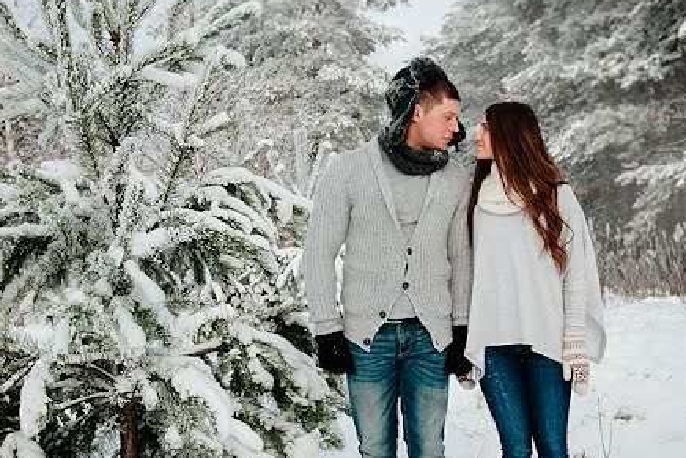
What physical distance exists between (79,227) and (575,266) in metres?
2.06

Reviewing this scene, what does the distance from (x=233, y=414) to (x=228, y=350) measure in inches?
12.5

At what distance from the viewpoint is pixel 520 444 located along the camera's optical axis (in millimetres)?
3037

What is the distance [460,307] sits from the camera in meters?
3.12

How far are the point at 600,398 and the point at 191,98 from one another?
4.00m

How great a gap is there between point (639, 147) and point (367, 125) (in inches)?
315

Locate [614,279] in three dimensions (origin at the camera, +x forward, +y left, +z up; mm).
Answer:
(11992, -4701, -874)

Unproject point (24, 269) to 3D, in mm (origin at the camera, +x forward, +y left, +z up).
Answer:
(3173, 1271, -159)

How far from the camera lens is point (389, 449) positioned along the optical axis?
3063 mm

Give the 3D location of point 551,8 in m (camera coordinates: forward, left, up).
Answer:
(17.29, -5.22, 5.52)

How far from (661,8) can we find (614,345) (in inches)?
355

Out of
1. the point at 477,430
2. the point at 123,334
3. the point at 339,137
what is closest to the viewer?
the point at 123,334

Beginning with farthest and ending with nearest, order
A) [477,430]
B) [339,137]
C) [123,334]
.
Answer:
[339,137] > [477,430] > [123,334]

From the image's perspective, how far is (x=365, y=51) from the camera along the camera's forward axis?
69.9ft

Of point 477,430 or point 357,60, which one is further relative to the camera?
point 357,60

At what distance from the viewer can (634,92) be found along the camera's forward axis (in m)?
15.1

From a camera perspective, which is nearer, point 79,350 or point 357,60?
point 79,350

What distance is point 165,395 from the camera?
2863 mm

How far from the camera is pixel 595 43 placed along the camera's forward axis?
14059 millimetres

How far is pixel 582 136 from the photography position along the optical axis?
1475 centimetres

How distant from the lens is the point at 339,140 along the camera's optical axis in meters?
19.8

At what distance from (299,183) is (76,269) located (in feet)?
12.1

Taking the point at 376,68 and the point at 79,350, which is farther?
the point at 376,68
